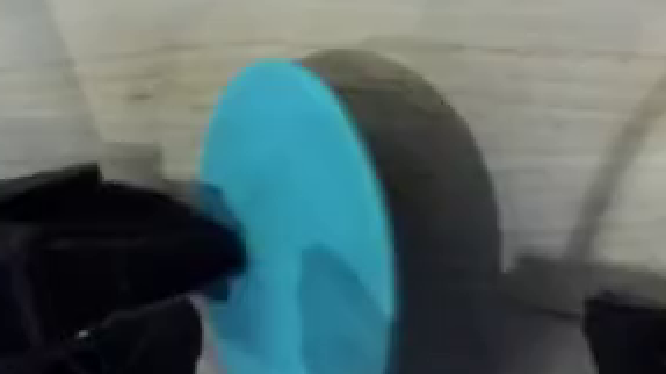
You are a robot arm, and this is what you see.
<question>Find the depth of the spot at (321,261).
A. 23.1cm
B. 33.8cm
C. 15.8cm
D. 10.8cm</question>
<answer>A</answer>
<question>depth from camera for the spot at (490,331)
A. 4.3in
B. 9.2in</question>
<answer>B</answer>
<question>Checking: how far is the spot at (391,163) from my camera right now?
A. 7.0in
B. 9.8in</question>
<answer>B</answer>
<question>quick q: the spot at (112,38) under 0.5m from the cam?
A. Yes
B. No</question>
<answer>A</answer>
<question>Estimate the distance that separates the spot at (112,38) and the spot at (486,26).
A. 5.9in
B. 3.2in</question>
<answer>A</answer>
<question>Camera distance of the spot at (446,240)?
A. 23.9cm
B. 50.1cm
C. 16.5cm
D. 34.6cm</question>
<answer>A</answer>
